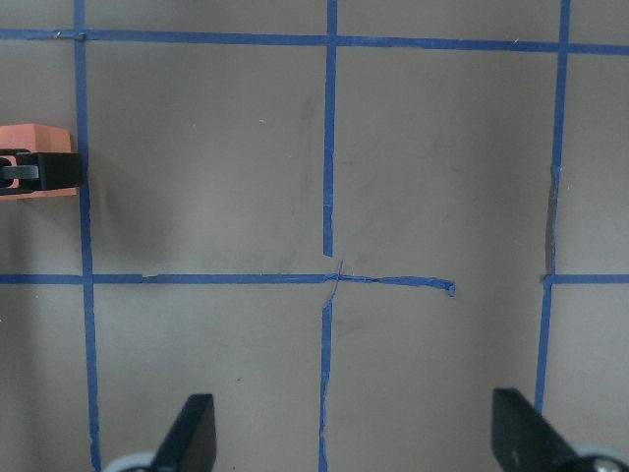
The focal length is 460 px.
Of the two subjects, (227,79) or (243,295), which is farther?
(243,295)

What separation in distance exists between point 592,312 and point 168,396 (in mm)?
465

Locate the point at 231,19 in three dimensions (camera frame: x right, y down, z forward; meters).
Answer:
(-0.081, -0.210, 0.438)

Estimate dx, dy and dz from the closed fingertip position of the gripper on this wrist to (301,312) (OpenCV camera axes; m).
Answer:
(-0.028, 0.020, 0.319)

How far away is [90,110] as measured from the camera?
443mm

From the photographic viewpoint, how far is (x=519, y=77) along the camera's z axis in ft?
1.504

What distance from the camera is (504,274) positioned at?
19.07 inches

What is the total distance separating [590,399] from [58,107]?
0.639 m

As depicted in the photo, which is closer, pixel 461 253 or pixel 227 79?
pixel 227 79

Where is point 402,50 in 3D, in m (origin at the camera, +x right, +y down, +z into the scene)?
(0.085, -0.184, 0.450)

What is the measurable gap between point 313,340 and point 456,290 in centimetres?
16.1

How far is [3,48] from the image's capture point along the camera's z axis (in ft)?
1.417

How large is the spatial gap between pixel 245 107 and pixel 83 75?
0.517 feet

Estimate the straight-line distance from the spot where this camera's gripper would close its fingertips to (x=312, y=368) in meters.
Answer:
0.337

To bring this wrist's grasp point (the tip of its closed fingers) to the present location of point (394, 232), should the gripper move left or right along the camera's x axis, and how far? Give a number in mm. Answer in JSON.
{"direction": "right", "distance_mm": 69}

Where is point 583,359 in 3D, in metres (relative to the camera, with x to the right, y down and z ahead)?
(0.295, 0.134, 0.501)

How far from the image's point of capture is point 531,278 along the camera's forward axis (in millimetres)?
487

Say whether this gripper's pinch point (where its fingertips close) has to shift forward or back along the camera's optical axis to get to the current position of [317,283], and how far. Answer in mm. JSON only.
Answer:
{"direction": "forward", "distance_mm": 316}

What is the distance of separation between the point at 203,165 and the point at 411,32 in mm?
243

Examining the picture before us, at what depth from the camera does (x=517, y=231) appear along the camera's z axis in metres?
0.479

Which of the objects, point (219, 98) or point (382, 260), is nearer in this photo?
point (219, 98)

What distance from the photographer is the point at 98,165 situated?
450 mm

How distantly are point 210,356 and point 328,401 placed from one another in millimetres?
136

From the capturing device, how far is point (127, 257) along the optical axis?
46.3cm

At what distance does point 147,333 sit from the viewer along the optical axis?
0.474 meters
